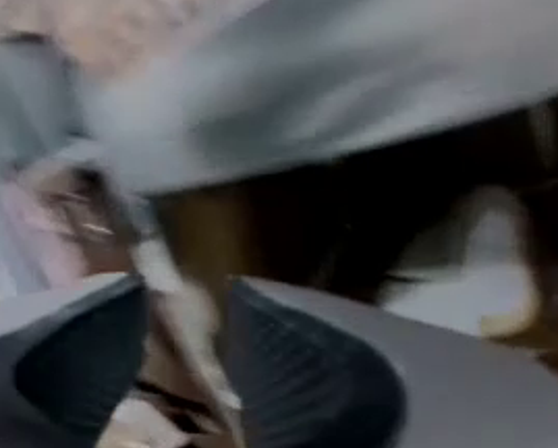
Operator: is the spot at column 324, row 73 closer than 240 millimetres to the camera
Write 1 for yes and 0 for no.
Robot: 1
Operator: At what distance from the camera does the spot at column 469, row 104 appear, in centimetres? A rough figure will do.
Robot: approximately 11 centimetres
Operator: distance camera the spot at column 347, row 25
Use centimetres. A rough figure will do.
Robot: approximately 11 centimetres
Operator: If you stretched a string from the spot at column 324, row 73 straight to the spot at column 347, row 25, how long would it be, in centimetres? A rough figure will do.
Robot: approximately 2 centimetres
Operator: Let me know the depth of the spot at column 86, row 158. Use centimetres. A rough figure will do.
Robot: approximately 24 centimetres
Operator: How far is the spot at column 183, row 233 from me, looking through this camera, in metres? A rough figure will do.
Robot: approximately 0.24 metres
